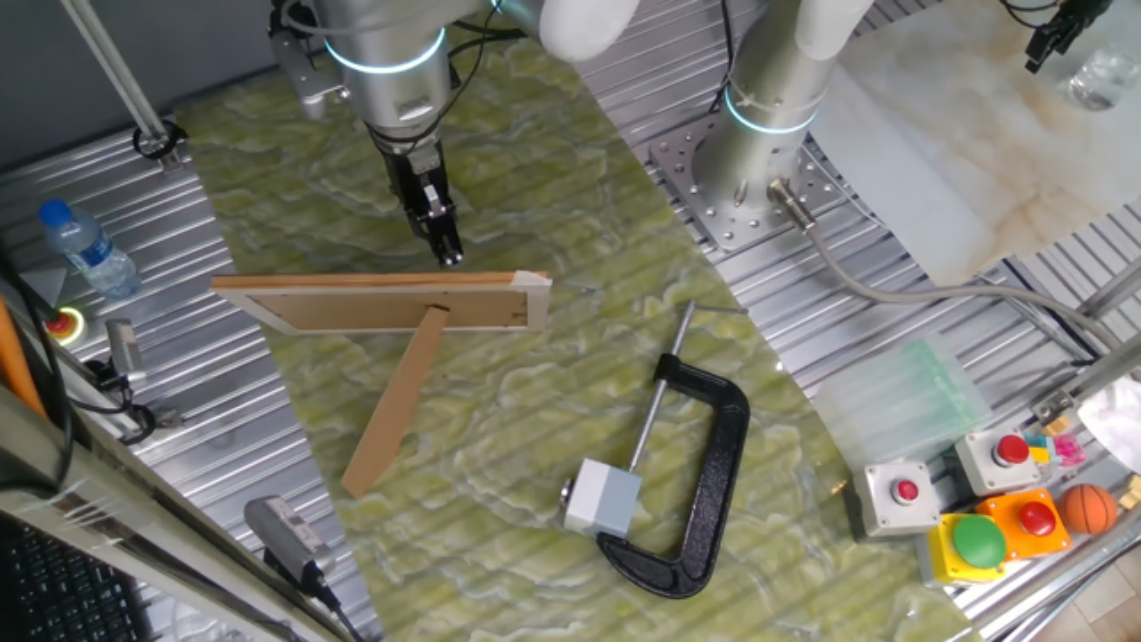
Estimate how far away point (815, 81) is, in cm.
101.0
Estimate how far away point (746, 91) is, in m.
1.050
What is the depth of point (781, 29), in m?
0.948
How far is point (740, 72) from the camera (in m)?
1.043
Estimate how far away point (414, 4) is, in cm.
63.3
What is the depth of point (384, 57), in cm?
66.3
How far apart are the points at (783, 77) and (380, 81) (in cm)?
52.9
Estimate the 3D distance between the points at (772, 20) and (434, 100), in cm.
44.5
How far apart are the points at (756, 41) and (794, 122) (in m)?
0.128
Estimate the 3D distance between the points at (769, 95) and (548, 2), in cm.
49.8
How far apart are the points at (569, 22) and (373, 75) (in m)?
0.184
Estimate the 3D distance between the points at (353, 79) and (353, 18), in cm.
7.4
